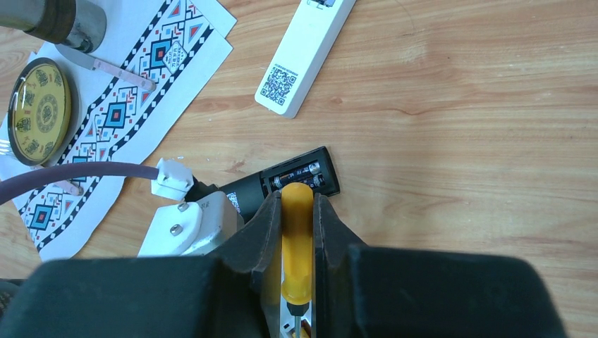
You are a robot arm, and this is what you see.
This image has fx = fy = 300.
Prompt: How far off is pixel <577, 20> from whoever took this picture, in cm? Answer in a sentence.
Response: Pixel <577, 20> sits 18.3 cm from the camera.

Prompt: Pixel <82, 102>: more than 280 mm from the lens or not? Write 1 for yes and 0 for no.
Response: 1

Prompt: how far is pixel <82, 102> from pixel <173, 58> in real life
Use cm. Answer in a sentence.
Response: A straight line from pixel <173, 58> to pixel <82, 102> would be 16.4 cm long.

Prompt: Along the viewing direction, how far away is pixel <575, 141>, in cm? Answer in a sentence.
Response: In camera coordinates, pixel <575, 141> has a depth of 17.9 cm.

